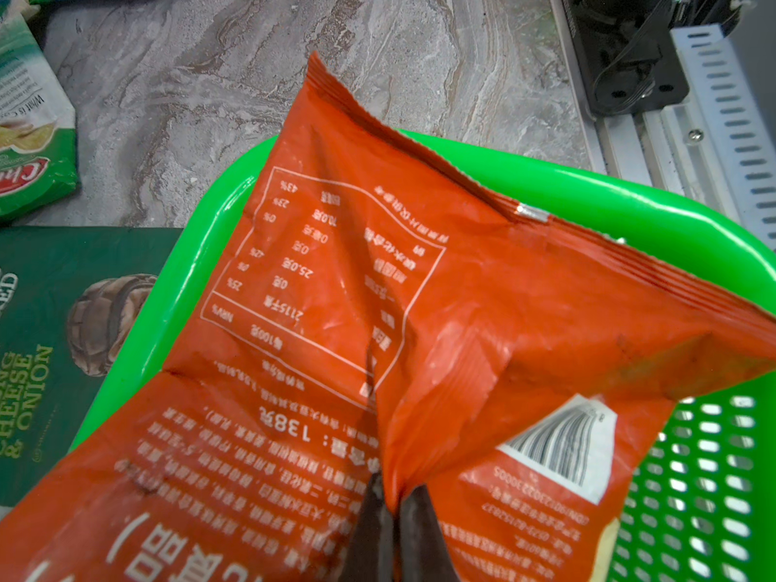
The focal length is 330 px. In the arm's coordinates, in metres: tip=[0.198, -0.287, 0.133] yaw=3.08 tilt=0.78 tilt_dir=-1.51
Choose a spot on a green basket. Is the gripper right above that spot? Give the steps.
Green basket: at (738, 504)
Going straight down, the gripper lands at: (396, 481)
Gap right in the image ≈ 0.122 m
Gap up in the image ≈ -0.014 m
Image right, in the arm's axes = (cos(yaw), sin(yaw)) = (cos(3.08), sin(3.08)) = (-0.998, 0.062)
Image up, in the arm's axes = (-sin(yaw), cos(yaw)) = (-0.062, -0.998)
Move = gap right · image right + gap up · image up = 0.122 · (-0.998, 0.062) + (-0.014) · (-0.062, -0.998) = (-0.121, 0.022) m
New position = tip + move = (0.198, -0.287) + (-0.121, 0.022) = (0.077, -0.265) m
Distance to move = √((-0.121)² + 0.022²) = 0.123 m
Lined up (within 0.02 m)? 0.123 ≥ 0.02, so no
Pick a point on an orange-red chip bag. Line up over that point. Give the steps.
Orange-red chip bag: at (411, 316)
Going straight down, the gripper lands at: (396, 481)
Gap right in the image ≈ 0.006 m
Gap up in the image ≈ 0.042 m
Image right, in the arm's axes = (cos(yaw), sin(yaw)) = (cos(3.08), sin(3.08)) = (-0.998, 0.062)
Image up, in the arm's axes = (-sin(yaw), cos(yaw)) = (-0.062, -0.998)
Move = gap right · image right + gap up · image up = 0.006 · (-0.998, 0.062) + 0.042 · (-0.062, -0.998) = (-0.009, -0.042) m
New position = tip + move = (0.198, -0.287) + (-0.009, -0.042) = (0.189, -0.329) m
Distance to move = √((-0.009)² + (-0.042)²) = 0.043 m
Already lined up (within 0.02 m)? 0.043 ≥ 0.02, so no
